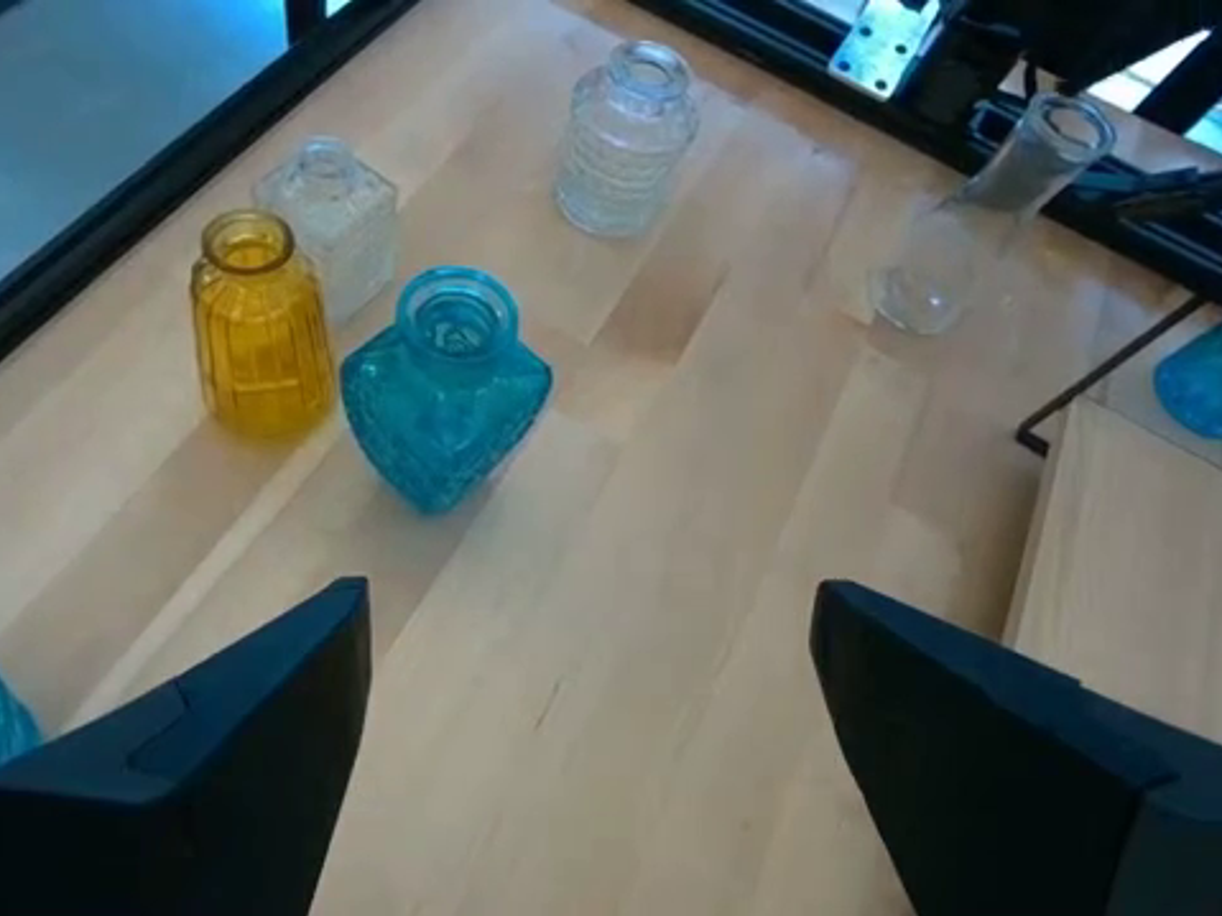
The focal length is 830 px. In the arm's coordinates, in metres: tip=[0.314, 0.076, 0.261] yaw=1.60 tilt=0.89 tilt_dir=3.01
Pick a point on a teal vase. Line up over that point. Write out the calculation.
Teal vase: pixel (445, 386)
Going straight down, the gripper lands at: (421, 841)
Gap right in the picture ≈ -0.008 m (measured in the arm's xy plane; from this camera angle, the point appears right of the landing spot)
Gap up in the picture ≈ 0.153 m
Picture right, in the arm's axes = (cos(yaw), sin(yaw)) = (cos(1.60), sin(1.60)) = (-0.029, 1.000)
Picture up, in the arm's axes = (-sin(yaw), cos(yaw)) = (-1.000, -0.029)
Move = gap right * picture right + gap up * picture up = -0.008 * (-0.029, 1.000) + 0.153 * (-1.000, -0.029) = (-0.153, -0.012) m
New position = tip + move = (0.314, 0.076) + (-0.153, -0.012) = (0.161, 0.064) m
Distance to move = sqrt((-0.153)^2 + (-0.012)^2) = 0.153 m
Lined up already (within 0.02 m)? 0.153 >= 0.02, so no
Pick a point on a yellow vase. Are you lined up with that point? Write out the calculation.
Yellow vase: pixel (264, 322)
Going straight down, the gripper lands at: (421, 841)
Gap right in the picture ≈ -0.084 m
Gap up in the picture ≈ 0.193 m
Picture right, in the arm's axes = (cos(yaw), sin(yaw)) = (cos(1.60), sin(1.60)) = (-0.029, 1.000)
Picture up, in the arm's axes = (-sin(yaw), cos(yaw)) = (-1.000, -0.029)
Move = gap right * picture right + gap up * picture up = -0.084 * (-0.029, 1.000) + 0.193 * (-1.000, -0.029) = (-0.191, -0.090) m
New position = tip + move = (0.314, 0.076) + (-0.191, -0.090) = (0.123, -0.014) m
Distance to move = sqrt((-0.191)^2 + (-0.090)^2) = 0.211 m
Lined up (within 0.02 m)? 0.211 >= 0.02, so no
